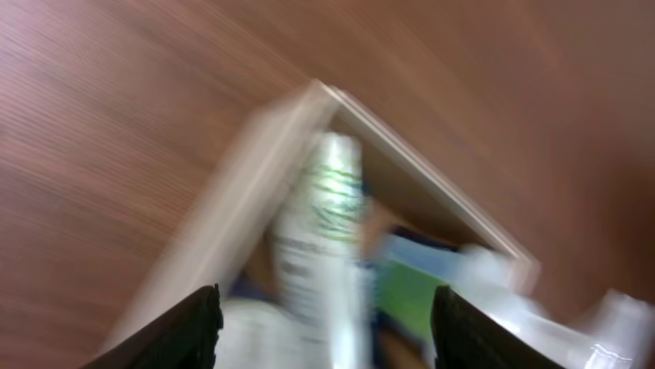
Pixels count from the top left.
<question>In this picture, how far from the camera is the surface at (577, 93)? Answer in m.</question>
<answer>Somewhere near 0.453 metres.</answer>
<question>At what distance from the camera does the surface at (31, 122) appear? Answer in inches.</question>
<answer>The camera is 7.1 inches from the surface at (31, 122).</answer>
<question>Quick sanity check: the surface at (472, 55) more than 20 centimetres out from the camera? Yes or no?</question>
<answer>Yes.</answer>
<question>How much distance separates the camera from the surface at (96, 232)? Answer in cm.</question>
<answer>The camera is 19.8 centimetres from the surface at (96, 232).</answer>
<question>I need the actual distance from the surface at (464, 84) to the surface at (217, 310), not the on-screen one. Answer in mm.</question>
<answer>Best guess: 343 millimetres.</answer>
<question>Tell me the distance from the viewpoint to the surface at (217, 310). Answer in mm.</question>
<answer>Roughly 95 millimetres from the viewpoint.</answer>
